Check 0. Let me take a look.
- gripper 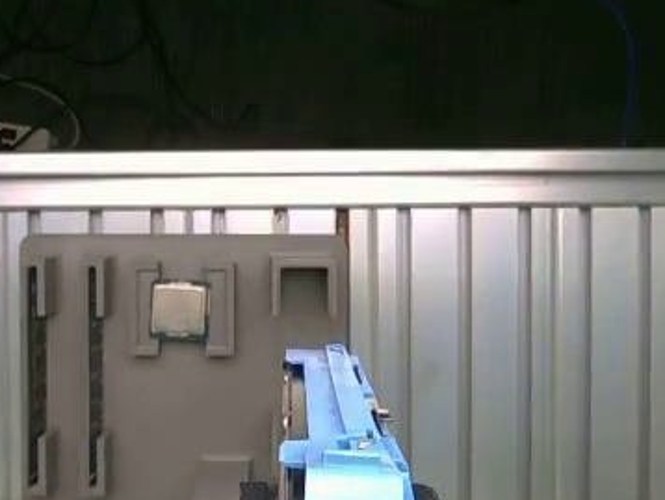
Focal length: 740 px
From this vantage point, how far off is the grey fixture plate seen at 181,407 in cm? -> I'd say 46 cm.
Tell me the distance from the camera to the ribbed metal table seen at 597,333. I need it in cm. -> It's roughly 49 cm from the lens.
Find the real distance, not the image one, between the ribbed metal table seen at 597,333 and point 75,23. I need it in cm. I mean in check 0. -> I get 110 cm.
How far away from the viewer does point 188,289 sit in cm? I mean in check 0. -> Somewhere near 45 cm.
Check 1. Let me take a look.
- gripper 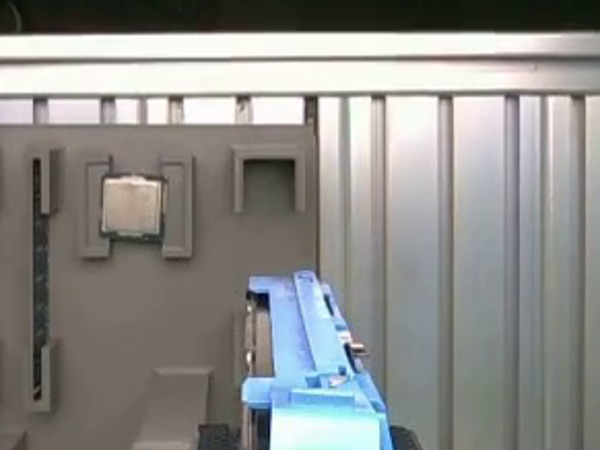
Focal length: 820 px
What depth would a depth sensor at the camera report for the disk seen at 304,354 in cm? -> Close to 17 cm.
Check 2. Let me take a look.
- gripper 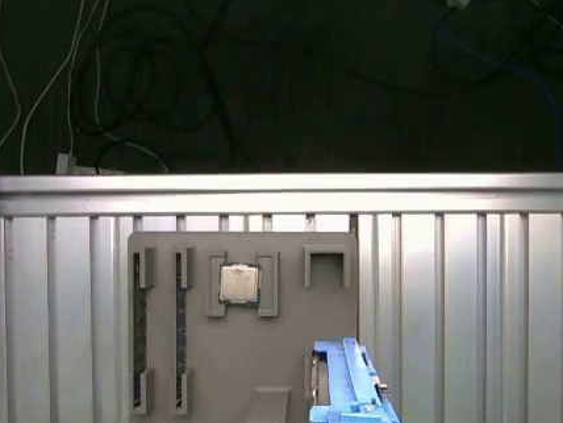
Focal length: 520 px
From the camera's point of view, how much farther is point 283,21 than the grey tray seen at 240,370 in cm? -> 89 cm.
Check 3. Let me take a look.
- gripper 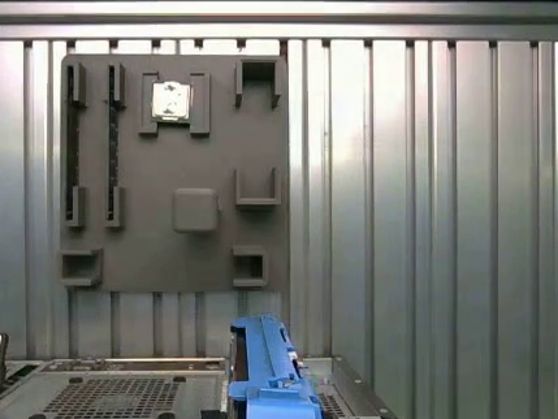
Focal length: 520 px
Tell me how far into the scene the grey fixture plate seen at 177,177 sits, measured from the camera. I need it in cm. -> Depth: 47 cm.
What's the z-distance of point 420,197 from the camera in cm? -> 50 cm or so.
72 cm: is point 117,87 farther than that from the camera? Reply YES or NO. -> NO
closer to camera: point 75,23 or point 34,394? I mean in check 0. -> That's point 34,394.
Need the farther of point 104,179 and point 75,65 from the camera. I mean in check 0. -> Point 75,65, I'd say.
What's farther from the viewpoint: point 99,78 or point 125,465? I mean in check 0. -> Point 99,78 is deeper.
